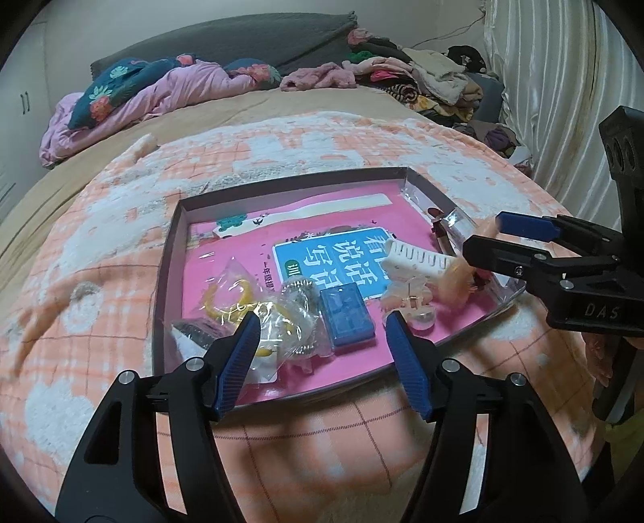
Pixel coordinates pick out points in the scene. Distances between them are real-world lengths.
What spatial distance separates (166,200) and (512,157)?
1594mm

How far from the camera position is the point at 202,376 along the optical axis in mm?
66

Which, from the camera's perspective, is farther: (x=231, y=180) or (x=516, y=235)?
(x=231, y=180)

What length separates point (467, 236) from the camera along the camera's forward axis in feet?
0.61

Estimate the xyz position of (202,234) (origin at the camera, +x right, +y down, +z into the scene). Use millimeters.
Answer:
(-134, -24, 256)

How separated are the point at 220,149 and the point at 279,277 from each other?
0.37 m

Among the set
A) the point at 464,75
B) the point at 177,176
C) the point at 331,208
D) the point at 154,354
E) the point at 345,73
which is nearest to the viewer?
the point at 154,354

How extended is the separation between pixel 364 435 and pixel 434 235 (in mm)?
225

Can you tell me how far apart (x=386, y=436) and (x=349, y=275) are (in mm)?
136

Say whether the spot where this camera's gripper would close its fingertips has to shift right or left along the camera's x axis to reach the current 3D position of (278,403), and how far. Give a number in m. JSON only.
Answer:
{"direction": "left", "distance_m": 0.023}

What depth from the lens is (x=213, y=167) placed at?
15.03 inches

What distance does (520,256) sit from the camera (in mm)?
97

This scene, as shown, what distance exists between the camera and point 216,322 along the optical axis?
0.469 feet

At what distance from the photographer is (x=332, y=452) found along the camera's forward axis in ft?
0.39

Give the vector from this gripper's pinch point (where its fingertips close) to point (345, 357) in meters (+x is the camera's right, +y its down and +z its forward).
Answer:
(0.017, 0.037, 0.036)

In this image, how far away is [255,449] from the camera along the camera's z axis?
0.382 ft

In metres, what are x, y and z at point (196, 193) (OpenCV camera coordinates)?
(-0.177, -0.089, 0.312)

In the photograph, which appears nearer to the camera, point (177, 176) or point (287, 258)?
point (287, 258)

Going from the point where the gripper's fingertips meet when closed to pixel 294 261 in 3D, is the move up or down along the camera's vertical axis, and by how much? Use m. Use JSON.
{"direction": "up", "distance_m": 0.030}

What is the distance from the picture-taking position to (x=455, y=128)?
1298 millimetres

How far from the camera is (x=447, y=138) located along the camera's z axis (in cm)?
55.3

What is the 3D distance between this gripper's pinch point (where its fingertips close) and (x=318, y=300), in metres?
0.05

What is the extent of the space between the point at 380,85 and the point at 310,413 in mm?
1659

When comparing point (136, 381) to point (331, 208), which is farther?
point (331, 208)

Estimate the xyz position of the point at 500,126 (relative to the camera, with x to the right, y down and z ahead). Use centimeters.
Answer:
(115.1, -83.7, 111.9)

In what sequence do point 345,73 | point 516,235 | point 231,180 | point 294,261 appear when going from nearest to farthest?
point 516,235, point 294,261, point 231,180, point 345,73

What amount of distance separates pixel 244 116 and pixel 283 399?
787 millimetres
